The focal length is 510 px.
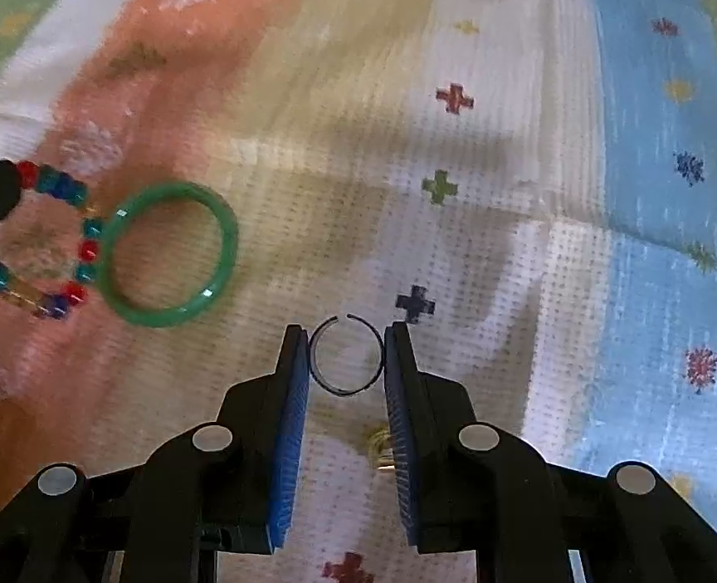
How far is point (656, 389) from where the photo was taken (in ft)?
0.65

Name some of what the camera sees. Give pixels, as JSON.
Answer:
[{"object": "beaded bracelet", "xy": [40, 243]}, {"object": "green bangle", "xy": [173, 254]}, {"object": "thin open ring", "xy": [348, 355]}]

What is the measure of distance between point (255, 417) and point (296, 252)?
14.0 centimetres

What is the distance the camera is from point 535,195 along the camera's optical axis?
227 mm

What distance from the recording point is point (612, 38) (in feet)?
0.88

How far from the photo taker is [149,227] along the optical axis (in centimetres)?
23.0

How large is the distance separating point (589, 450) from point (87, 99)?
1.048 ft

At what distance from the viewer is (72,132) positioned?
24.9 centimetres

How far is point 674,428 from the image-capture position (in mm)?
191

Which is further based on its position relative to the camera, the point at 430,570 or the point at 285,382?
the point at 430,570

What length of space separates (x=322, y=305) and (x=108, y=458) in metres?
0.12

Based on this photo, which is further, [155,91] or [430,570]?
[155,91]

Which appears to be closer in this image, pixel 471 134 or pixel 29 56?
pixel 471 134

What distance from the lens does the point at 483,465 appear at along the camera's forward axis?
7.6cm

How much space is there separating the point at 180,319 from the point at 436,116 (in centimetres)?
15.7

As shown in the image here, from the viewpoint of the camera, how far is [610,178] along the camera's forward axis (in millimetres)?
231

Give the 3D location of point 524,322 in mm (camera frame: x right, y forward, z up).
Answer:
(70, 208, -14)

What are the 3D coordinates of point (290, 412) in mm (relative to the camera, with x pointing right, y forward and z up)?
(-13, 93, -23)
